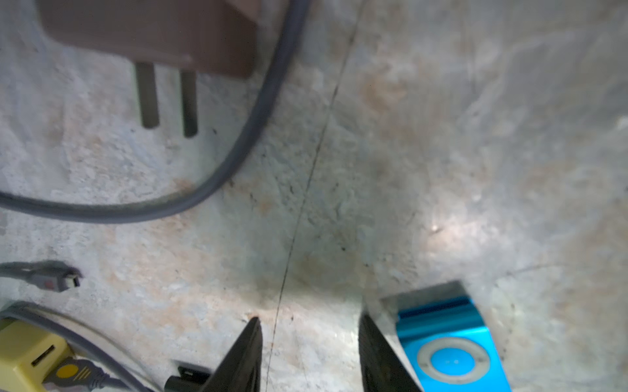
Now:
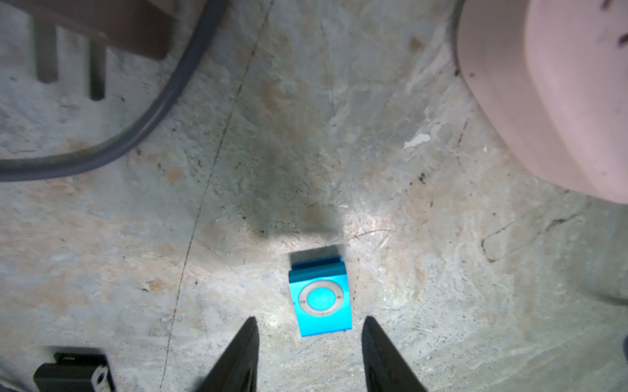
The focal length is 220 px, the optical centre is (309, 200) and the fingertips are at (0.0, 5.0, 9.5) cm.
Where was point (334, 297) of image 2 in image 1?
[473, 360]
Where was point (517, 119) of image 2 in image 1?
out of view
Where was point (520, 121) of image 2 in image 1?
out of view
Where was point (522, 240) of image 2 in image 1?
out of view
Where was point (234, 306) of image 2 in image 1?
[333, 347]
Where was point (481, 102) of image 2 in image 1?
out of view
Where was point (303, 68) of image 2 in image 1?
[425, 40]
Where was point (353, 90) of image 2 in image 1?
[512, 52]
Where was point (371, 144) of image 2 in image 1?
[544, 132]
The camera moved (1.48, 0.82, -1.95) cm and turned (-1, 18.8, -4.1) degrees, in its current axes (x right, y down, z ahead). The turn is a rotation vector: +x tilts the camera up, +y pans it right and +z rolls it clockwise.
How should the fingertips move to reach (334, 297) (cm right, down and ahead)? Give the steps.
In image 1: (473, 360)
Lens distortion: small
With the camera's turn undone = (473, 360) rotated by (1, -18.8, 4.1) degrees = (370, 338)
Parallax in y = 338 - 297 = 41 px
Pixels from centre = 338 - 200 = 138 px
Depth = (focal length · move down - pixels from centre · move ahead) / parallax = (220 · 0.82 - 138 · (-1.95)) / 41 = (180.4 - (-269.1)) / 41 = 449.5 / 41 = 11.0 cm
Right of the camera ≈ 1.2 cm
Down from the camera ≈ 4.5 cm
From the fingertips = (right, down, depth) - fingertips = (1.2, 4.5, 11.0) - (0.0, 5.0, 9.5) = (1.2, -0.5, 1.5) cm
Would closing now pinch that exact spot? no
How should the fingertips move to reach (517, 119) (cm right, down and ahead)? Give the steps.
In image 1: out of view, so can't triangulate
Estimated depth ≈ 7.6 cm
Right of the camera ≈ 7.2 cm
Down from the camera ≈ -2.6 cm
From the fingertips = (right, down, depth) - fingertips = (7.2, -2.6, 7.6) - (0.0, 5.0, 9.5) = (7.2, -7.6, -1.9) cm
Would closing now pinch that exact spot? no
